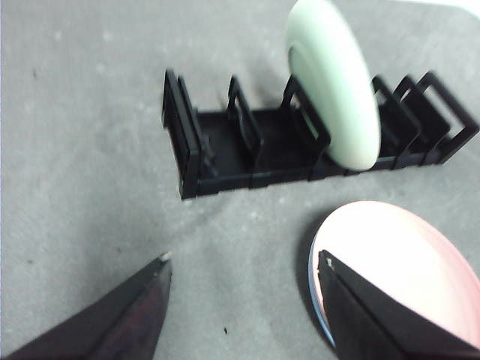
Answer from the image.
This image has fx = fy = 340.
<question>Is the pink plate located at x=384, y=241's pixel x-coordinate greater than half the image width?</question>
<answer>Yes</answer>
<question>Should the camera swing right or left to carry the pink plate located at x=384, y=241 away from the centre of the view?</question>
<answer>Left</answer>
